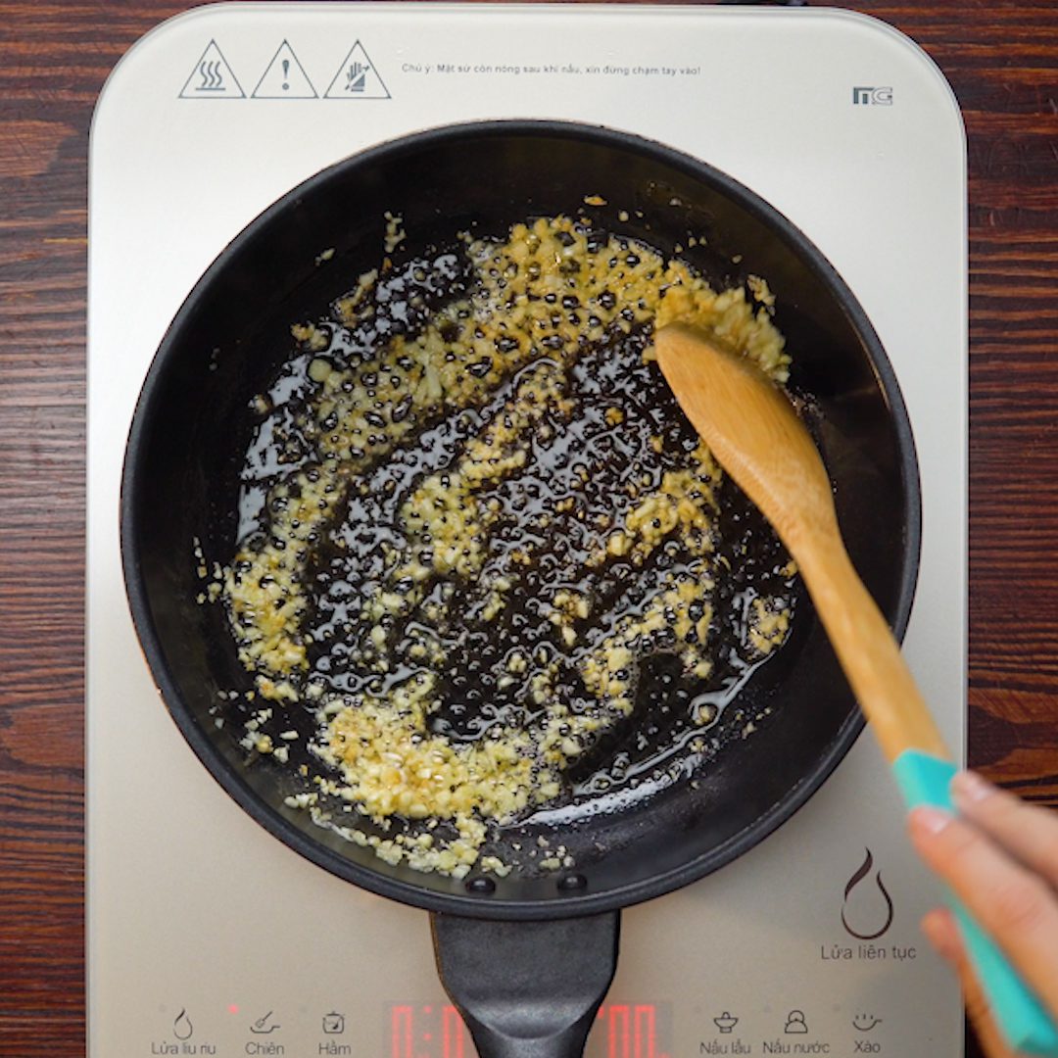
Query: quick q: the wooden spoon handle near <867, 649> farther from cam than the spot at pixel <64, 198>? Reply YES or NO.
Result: NO
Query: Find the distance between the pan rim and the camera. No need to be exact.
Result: about 55 cm
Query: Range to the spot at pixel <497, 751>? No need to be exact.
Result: about 63 cm
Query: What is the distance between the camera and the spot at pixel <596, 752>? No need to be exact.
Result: about 63 cm
